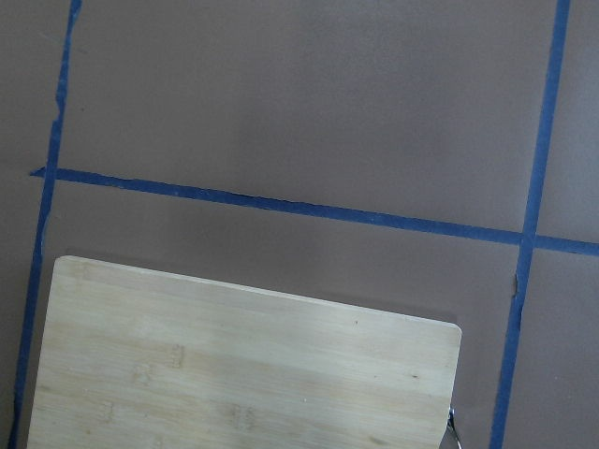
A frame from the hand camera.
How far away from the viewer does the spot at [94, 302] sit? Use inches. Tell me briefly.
Approximately 14.1 inches.
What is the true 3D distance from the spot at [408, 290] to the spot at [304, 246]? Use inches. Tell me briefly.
It's about 3.6 inches.
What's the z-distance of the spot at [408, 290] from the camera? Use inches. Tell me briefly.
The camera is 13.9 inches from the spot at [408, 290].
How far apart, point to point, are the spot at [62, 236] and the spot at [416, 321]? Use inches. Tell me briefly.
My estimate is 12.2 inches.
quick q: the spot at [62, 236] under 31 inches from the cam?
Yes.
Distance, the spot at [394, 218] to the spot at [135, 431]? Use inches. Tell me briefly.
I'd say 10.9 inches.
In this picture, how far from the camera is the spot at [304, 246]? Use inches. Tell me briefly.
14.2 inches or so.
